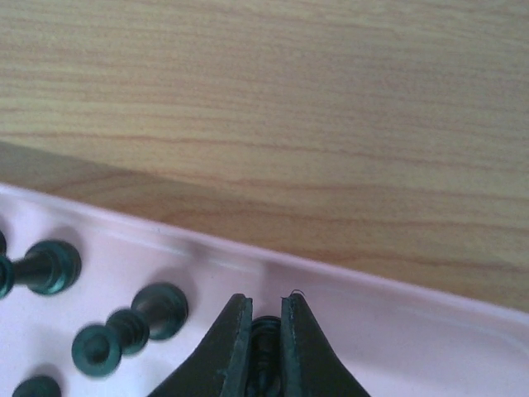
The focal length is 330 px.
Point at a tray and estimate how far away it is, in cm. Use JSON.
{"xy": [410, 341], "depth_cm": 10.0}
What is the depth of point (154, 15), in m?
0.124
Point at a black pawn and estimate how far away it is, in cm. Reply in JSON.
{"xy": [157, 314], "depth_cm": 9.6}
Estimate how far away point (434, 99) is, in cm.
10.9
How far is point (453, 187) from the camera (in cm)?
10.6
